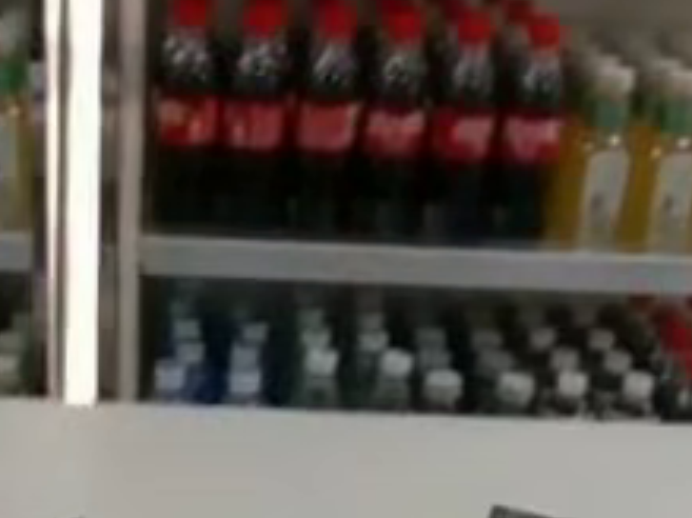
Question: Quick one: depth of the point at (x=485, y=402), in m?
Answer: I'd say 1.168 metres.

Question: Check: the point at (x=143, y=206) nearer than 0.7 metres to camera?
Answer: No

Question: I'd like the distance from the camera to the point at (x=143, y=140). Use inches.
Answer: The point at (x=143, y=140) sits about 42.1 inches away.

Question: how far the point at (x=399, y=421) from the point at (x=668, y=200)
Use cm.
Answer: The distance is about 64.9 centimetres.

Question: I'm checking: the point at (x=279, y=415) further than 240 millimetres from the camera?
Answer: Yes

